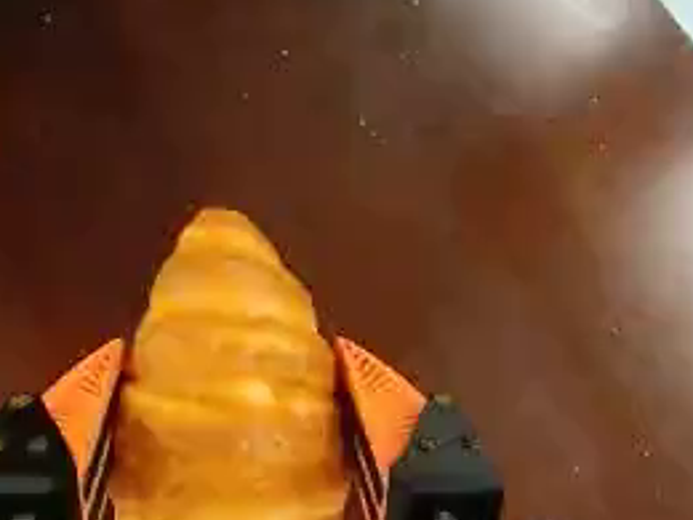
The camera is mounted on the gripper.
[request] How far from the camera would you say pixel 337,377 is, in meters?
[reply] 0.182
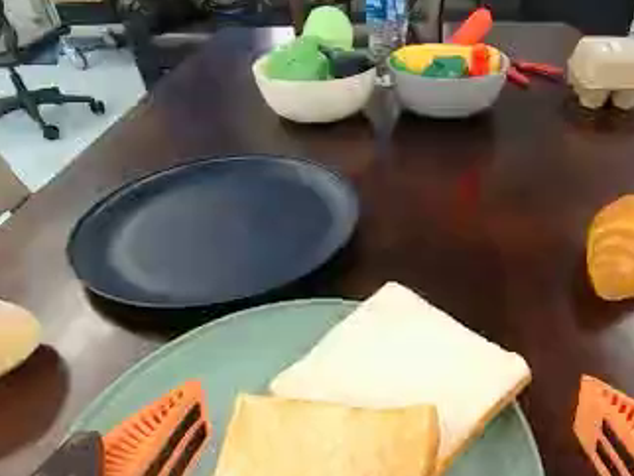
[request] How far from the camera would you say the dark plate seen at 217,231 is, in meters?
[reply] 0.462
